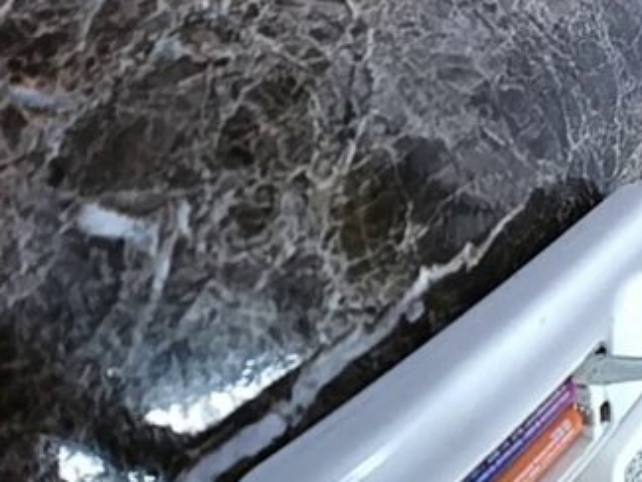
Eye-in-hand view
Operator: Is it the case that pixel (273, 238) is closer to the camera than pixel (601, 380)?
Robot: yes
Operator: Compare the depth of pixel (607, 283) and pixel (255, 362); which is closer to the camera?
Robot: pixel (255, 362)
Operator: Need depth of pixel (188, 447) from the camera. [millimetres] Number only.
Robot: 92
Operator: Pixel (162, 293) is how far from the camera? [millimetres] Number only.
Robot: 87
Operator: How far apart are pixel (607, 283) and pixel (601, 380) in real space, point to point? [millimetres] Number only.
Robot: 19
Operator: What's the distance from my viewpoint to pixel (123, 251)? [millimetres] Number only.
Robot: 83
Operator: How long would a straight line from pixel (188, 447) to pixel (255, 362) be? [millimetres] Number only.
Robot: 16
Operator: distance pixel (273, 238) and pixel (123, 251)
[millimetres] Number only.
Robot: 23
